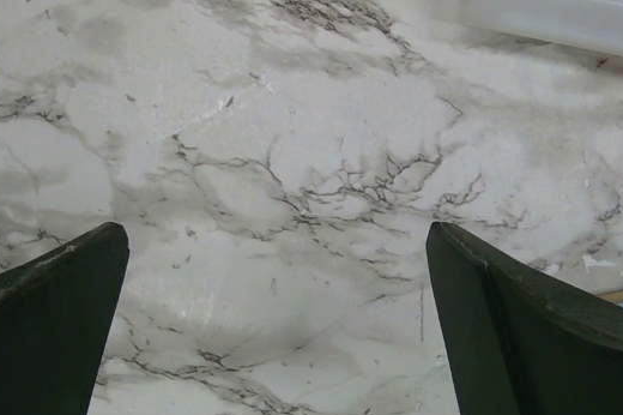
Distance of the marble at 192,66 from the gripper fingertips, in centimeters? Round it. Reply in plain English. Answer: The marble at 192,66 sits 17 cm from the gripper's fingertips.
